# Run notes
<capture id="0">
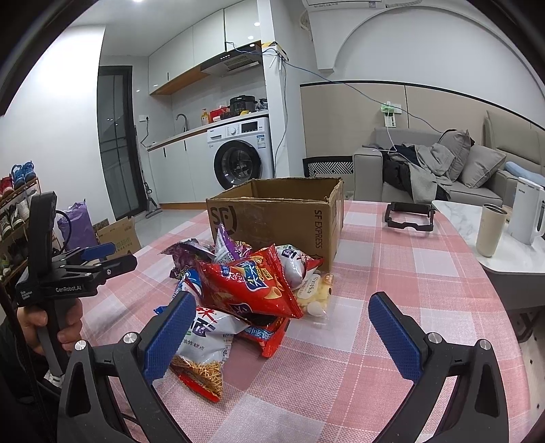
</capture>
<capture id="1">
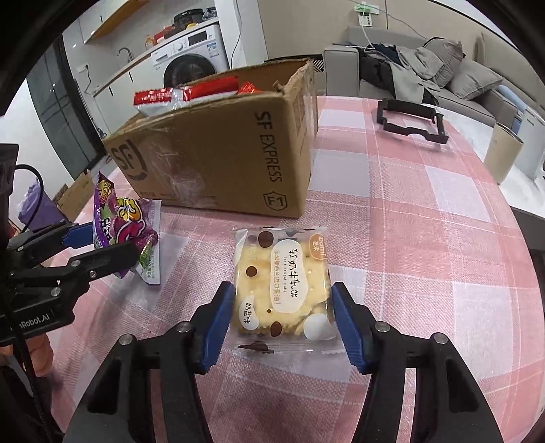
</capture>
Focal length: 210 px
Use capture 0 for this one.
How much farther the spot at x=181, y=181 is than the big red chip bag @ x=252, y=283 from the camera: 200 centimetres.
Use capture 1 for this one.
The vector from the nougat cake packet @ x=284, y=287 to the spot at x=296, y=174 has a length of 7 centimetres.
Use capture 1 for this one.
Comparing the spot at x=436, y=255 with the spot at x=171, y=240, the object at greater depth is the spot at x=171, y=240.
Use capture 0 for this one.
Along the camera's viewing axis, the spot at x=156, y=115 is 212 centimetres out.
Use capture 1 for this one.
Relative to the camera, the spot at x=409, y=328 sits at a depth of 11 centimetres.
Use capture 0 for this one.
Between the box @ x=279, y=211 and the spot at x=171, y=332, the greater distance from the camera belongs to the box @ x=279, y=211.
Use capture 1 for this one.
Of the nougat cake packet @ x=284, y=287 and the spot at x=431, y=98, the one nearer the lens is the nougat cake packet @ x=284, y=287.
